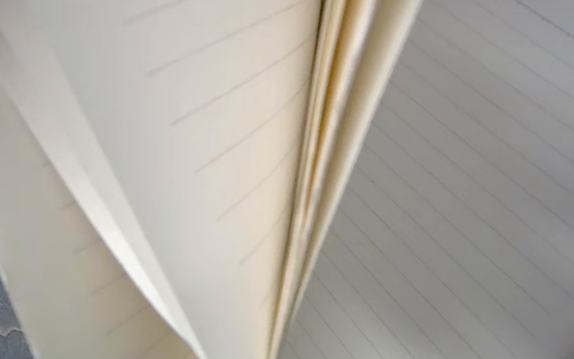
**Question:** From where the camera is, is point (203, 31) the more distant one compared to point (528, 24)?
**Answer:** no

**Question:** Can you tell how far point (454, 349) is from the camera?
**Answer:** about 175 mm

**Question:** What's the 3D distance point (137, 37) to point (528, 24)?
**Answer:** about 165 mm

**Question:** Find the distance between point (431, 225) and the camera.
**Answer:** about 187 mm

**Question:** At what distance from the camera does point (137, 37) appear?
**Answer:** about 76 mm

